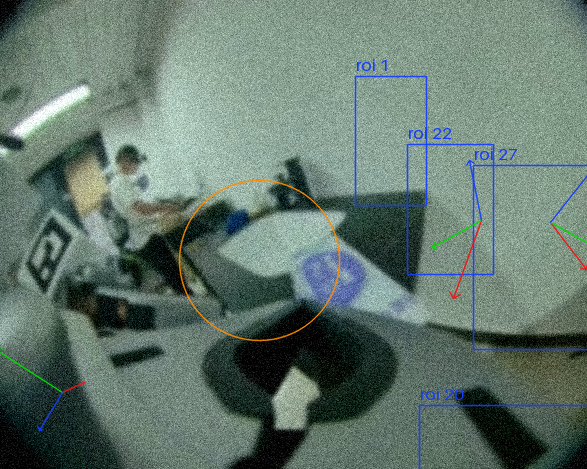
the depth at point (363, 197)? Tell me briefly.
Measured from the camera, point (363, 197) is 45.5 centimeters away.
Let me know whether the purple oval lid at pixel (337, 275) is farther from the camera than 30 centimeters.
No.
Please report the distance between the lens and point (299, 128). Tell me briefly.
Point (299, 128) has a depth from the camera of 47.8 centimeters.
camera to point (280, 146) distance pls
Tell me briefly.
The range from the camera to point (280, 146) is 57.5 centimeters.
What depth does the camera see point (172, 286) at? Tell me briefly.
Measured from the camera, point (172, 286) is 124.6 centimeters away.
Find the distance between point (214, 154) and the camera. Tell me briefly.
Measured from the camera, point (214, 154) is 96.8 centimeters away.
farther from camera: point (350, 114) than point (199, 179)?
No.
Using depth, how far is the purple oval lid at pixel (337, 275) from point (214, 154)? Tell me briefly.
The estimated distance from point (214, 154) to the purple oval lid at pixel (337, 275) is 114.6 centimeters.
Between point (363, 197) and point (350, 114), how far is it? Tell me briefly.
The vector from point (350, 114) to point (363, 197) has a length of 24.4 centimeters.
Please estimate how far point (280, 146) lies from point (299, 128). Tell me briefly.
Taking depth into account, point (280, 146) and point (299, 128) are 12.1 centimeters apart.
